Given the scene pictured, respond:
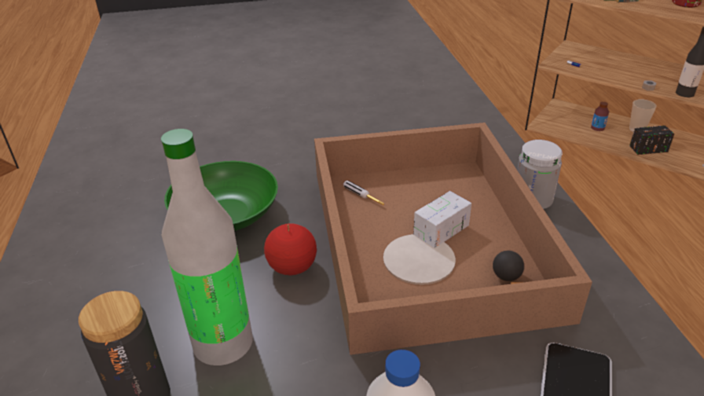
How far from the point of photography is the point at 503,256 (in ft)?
2.676

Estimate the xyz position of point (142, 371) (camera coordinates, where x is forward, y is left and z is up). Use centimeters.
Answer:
(62.9, 22.0, -18.2)

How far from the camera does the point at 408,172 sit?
1056mm

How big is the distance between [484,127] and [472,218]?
7.04 inches

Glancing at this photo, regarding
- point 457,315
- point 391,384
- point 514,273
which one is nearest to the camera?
point 391,384

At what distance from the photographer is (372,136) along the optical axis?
1.018 m

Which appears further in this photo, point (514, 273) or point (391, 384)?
point (514, 273)

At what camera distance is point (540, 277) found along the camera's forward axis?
0.838 metres

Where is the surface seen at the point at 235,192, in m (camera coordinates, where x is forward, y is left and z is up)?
(1.011, 0.197, 0.010)

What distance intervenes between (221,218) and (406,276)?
1.015 ft

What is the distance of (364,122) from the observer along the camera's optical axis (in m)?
1.207

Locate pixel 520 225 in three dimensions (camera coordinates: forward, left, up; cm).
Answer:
(90.1, -25.4, -4.1)

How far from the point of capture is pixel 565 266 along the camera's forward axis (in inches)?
30.21

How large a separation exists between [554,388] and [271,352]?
33.9 cm

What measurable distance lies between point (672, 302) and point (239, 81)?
1290 millimetres

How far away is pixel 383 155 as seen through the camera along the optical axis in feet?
3.411

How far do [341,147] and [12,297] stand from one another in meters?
0.539

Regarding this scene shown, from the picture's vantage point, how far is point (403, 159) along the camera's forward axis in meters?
1.052

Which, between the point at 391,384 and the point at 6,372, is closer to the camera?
the point at 391,384

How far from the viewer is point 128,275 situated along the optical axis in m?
0.863

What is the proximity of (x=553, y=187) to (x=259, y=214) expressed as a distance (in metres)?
0.460

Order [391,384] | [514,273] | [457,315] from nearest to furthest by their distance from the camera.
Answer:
[391,384]
[457,315]
[514,273]
